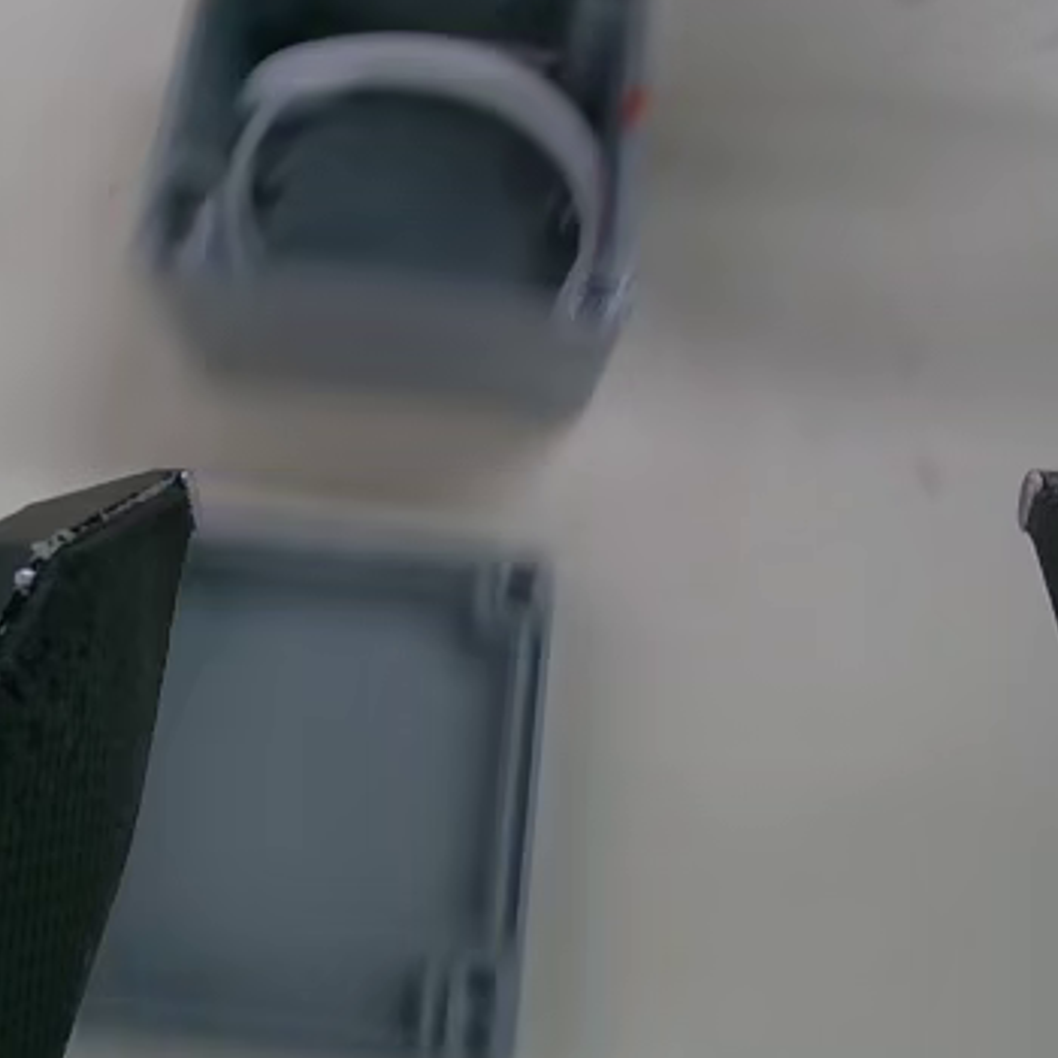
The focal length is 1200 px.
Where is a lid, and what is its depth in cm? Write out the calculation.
Position in the image: (324, 796)
Endpoints: (295, 1052), (364, 537)
Size in the image = sqrt((364 - 295)^2 + (1052 - 537)^2) = 520 px
Physical size ≈ 7.5 cm
Depth = focal length * physical size / size in the image = 1200 * 7.5 / 520 = 17.3 cm
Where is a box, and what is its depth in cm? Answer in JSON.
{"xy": [400, 176], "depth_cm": 21.4}
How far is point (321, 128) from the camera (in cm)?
21.5
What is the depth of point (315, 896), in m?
0.17
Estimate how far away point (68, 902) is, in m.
0.07
